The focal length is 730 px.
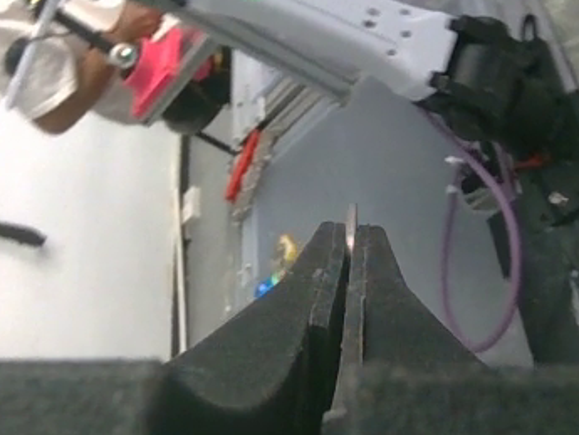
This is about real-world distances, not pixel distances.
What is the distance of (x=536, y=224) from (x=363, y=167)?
0.945ft

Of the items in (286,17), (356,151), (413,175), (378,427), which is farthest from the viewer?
(356,151)

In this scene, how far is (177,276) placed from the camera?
312.0 cm

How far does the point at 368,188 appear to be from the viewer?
84.0 cm

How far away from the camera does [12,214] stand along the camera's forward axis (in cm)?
284.8

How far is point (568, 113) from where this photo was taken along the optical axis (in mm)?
618

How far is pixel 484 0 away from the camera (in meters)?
0.776

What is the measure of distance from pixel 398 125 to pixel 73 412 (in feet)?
2.682

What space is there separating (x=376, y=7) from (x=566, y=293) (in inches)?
10.56

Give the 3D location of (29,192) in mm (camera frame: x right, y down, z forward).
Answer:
(-985, -105, 2938)

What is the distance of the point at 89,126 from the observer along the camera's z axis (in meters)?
3.287

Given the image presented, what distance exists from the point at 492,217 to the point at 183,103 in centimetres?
111.9

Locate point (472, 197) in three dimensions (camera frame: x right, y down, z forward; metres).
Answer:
(0.176, -0.019, 0.683)

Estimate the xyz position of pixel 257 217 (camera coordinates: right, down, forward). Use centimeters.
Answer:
(-4.1, -0.2, 104.8)

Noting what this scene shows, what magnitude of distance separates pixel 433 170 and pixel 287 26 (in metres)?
0.271

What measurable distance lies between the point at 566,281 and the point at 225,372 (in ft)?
1.772

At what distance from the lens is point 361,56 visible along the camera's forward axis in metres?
0.550

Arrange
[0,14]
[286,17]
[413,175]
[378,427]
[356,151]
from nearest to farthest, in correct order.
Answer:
[378,427] < [286,17] < [413,175] < [356,151] < [0,14]

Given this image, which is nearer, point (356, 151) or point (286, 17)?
point (286, 17)

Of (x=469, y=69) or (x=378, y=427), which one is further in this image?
(x=469, y=69)

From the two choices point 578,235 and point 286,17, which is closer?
point 286,17

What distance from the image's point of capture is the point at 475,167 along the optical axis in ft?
2.140

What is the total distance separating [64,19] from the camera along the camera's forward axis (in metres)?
1.455
